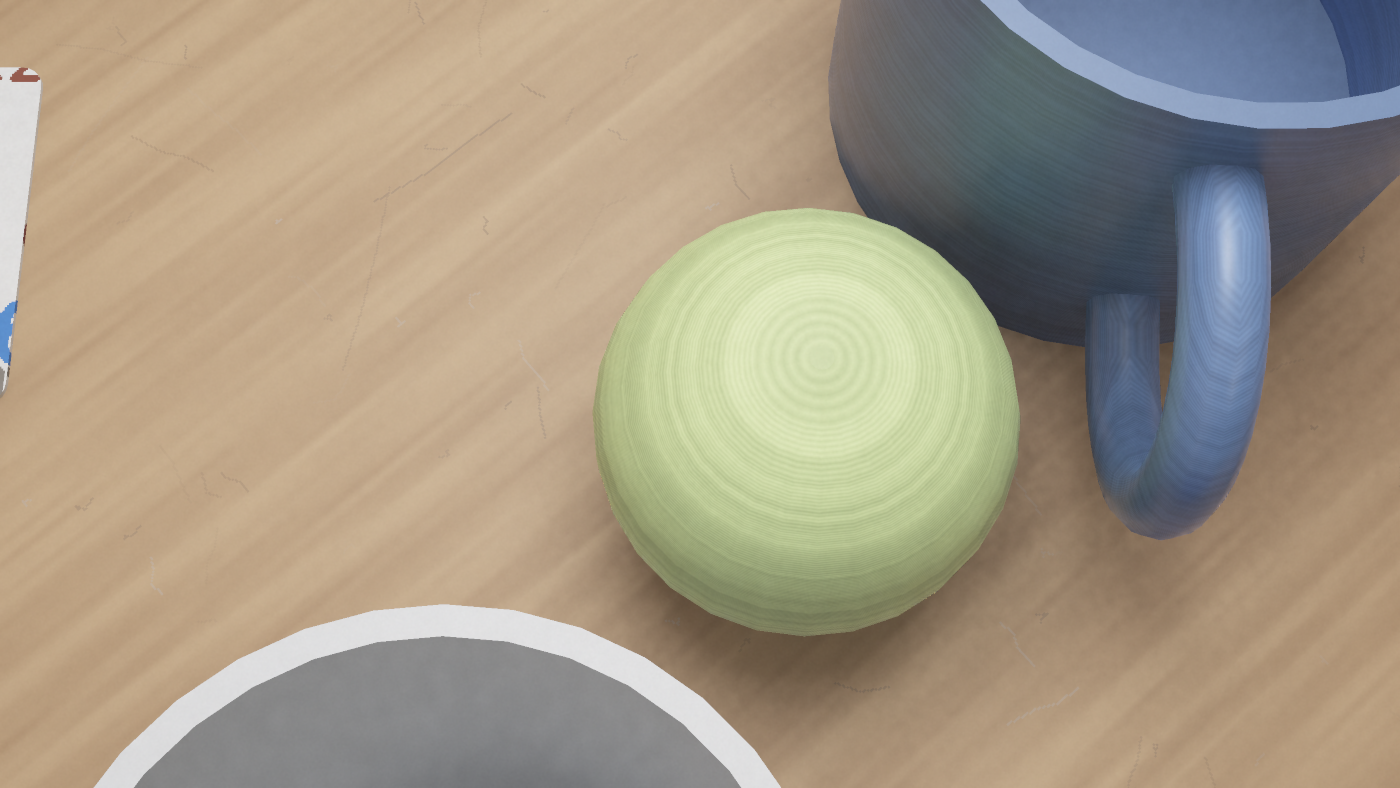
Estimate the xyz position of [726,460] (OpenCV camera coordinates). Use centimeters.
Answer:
(0.3, 0.8, 19.0)

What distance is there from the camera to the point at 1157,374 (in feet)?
0.733

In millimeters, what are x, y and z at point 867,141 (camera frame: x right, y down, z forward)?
(24, -36, 235)

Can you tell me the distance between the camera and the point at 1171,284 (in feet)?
0.724

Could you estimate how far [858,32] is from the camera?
222mm

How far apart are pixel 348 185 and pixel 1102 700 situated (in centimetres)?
13.4

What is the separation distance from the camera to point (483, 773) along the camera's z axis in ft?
0.687

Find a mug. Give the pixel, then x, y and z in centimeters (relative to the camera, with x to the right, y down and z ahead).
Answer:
(1105,182), at (4.7, -2.5, 19.5)

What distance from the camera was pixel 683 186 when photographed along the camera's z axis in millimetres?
254

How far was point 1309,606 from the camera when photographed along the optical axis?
237 mm

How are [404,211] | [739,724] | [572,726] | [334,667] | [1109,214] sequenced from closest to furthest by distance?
[334,667] < [572,726] < [1109,214] < [739,724] < [404,211]

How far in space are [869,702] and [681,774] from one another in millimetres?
67

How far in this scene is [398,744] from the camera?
0.619 ft

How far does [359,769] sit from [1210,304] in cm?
10.8

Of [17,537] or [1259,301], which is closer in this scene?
[1259,301]

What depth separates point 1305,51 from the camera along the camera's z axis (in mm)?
257

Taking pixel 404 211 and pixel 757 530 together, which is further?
pixel 404 211

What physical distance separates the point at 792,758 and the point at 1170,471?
0.237ft
